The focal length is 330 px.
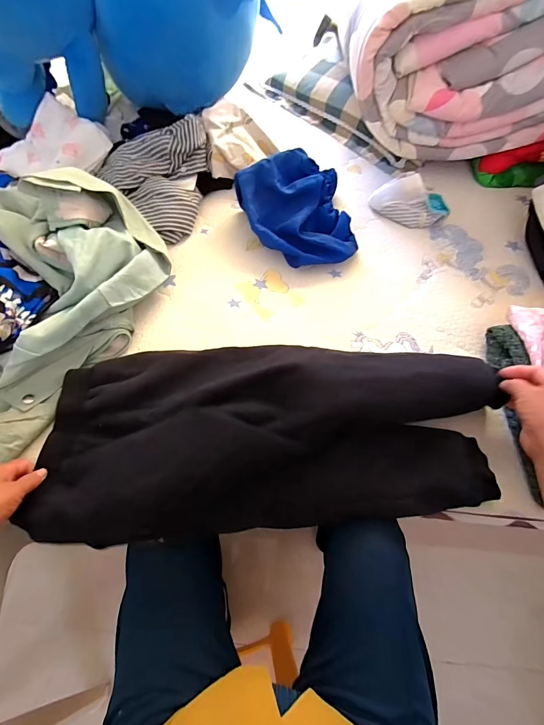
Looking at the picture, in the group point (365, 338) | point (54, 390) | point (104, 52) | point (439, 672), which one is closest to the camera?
point (54, 390)

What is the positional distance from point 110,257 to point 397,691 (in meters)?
0.712

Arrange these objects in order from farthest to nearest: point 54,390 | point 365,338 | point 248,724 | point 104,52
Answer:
point 104,52, point 365,338, point 54,390, point 248,724

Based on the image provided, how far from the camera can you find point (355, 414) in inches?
18.32

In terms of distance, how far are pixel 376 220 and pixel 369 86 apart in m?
0.260

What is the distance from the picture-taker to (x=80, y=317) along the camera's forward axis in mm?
479

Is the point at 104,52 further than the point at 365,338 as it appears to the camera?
Yes

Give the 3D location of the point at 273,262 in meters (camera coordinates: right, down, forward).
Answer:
(-0.001, -0.196, 0.663)

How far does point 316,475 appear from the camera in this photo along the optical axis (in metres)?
0.433

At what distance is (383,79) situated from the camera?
70.9 cm

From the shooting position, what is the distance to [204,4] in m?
0.628

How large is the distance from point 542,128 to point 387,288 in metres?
0.514

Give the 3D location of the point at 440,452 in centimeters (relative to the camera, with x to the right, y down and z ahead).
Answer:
(22.9, 12.6, 46.0)

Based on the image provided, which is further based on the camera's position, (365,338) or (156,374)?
(365,338)

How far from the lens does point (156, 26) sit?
0.613 meters

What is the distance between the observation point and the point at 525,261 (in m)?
0.715

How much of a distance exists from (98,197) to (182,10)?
38.4 centimetres

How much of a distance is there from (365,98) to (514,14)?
26.8 cm

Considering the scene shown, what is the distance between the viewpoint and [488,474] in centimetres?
45.4

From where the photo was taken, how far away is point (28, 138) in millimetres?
702

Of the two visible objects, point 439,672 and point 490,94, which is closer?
point 490,94

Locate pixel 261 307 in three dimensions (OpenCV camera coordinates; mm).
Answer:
(-22, -99, 605)

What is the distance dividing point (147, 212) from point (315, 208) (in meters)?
0.328
